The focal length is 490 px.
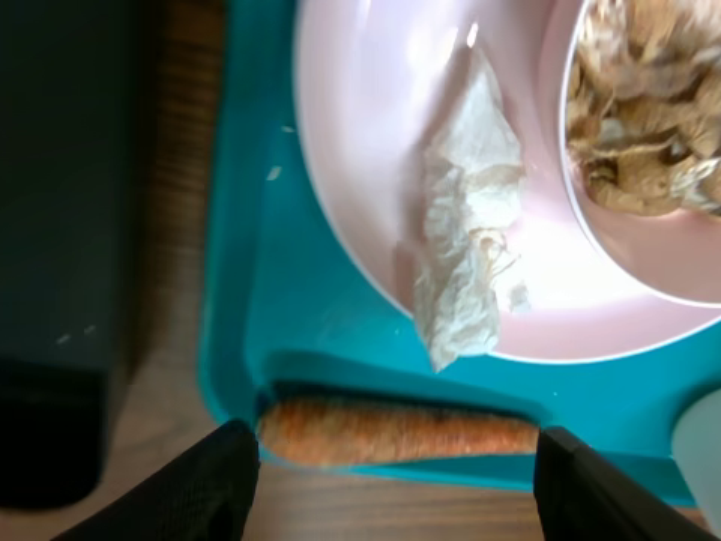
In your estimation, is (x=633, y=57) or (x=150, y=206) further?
(x=150, y=206)

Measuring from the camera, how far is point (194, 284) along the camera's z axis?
0.182 m

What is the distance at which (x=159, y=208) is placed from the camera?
0.169 meters

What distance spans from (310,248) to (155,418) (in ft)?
0.341

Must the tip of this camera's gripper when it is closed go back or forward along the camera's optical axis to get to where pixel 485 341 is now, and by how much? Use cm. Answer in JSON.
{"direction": "forward", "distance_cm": 5.3}

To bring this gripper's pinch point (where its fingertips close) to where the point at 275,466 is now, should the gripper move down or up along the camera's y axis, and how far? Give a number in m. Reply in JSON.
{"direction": "down", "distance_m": 0.056}

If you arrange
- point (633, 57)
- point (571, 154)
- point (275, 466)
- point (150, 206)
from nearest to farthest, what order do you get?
point (633, 57)
point (571, 154)
point (150, 206)
point (275, 466)

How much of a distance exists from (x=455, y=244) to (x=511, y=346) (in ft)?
0.189

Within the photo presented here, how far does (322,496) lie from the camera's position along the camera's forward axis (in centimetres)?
23.6

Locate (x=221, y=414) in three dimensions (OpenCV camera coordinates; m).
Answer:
(-0.052, 0.054, 0.187)

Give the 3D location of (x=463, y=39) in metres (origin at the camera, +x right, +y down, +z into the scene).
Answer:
(0.030, -0.066, 0.139)

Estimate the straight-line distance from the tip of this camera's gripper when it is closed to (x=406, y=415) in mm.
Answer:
98

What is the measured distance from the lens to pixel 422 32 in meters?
0.137

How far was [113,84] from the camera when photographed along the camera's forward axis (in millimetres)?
150

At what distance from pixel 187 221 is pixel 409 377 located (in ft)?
0.343

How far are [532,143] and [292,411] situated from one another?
125 millimetres

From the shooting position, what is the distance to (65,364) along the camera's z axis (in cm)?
19.5

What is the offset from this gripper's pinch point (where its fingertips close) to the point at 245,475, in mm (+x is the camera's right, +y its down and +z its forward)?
(-28, 4, -4)

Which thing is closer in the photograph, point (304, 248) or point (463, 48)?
point (463, 48)

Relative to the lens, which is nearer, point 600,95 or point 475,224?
point 600,95

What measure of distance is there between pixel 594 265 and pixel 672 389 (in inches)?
3.47

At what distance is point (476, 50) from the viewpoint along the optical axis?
14.0 centimetres

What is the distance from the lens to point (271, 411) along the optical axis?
18.5cm

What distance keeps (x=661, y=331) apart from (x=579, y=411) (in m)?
0.059

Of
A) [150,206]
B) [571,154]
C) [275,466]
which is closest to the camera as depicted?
[571,154]

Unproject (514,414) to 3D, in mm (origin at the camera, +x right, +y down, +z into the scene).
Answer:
(69, 64, 212)

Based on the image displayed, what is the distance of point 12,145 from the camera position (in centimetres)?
15.8
